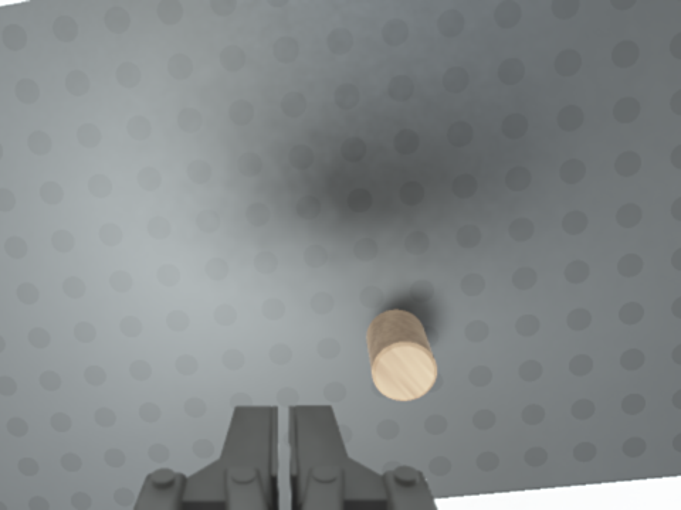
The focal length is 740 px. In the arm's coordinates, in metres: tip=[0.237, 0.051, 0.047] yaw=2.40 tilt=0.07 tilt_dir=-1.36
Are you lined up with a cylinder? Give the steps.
Cylinder: at (400, 356)
Where the gripper would land: (297, 291)
Offset right in the picture: about 0.036 m
Offset up in the picture: about -0.012 m
Picture right, in the arm's axes = (cos(yaw), sin(yaw)) = (cos(2.40), sin(2.40)) = (-0.737, 0.675)
Picture up, in the arm's axes = (-sin(yaw), cos(yaw)) = (-0.675, -0.737)
Move = offset right * picture right + offset up * picture up = 0.036 * (-0.737, 0.675) + (-0.012) * (-0.675, -0.737) = (-0.018, 0.033) m
Goal = tip + move = (0.237, 0.051) + (-0.018, 0.033) = (0.219, 0.084) m
Distance to move = sqrt((-0.018)^2 + 0.033^2) = 0.038 m
Lined up (within 0.02 m)? 0.038 >= 0.02, so no
